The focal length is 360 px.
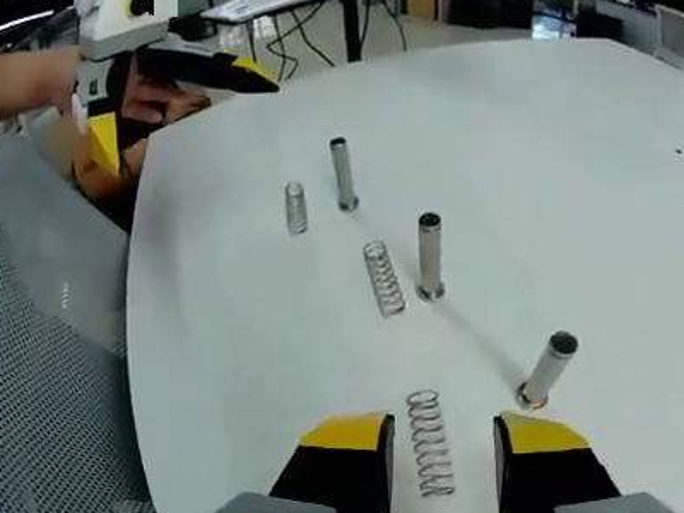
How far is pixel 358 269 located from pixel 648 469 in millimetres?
213

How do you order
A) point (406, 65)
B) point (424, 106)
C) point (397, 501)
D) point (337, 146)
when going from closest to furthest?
point (397, 501) < point (337, 146) < point (424, 106) < point (406, 65)

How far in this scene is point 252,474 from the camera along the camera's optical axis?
153 millimetres

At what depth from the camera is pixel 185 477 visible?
0.155m

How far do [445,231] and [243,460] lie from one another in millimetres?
201

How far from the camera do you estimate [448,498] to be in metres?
0.128

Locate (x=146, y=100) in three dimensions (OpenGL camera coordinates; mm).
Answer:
(-181, 135, -265)

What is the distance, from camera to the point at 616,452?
0.386ft

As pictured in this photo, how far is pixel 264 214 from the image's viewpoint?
1.017 feet

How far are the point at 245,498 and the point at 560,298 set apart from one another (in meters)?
0.205

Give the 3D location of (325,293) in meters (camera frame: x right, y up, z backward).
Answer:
(-0.011, -0.023, -0.232)

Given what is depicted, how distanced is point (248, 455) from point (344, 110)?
1.394 feet

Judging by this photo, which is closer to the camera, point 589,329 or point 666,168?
point 589,329

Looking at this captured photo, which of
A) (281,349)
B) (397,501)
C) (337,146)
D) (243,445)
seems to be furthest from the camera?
(337,146)

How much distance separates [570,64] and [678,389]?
726 mm

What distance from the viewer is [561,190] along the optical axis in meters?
0.275

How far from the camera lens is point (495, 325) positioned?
19.0 cm

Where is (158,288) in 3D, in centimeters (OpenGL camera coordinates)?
(-15.1, -2.3, -26.7)

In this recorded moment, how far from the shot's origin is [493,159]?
325 millimetres

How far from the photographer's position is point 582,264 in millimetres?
209

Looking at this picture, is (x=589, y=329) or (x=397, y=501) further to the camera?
(x=589, y=329)

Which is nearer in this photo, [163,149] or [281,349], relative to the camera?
[281,349]

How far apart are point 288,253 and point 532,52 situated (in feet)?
2.432
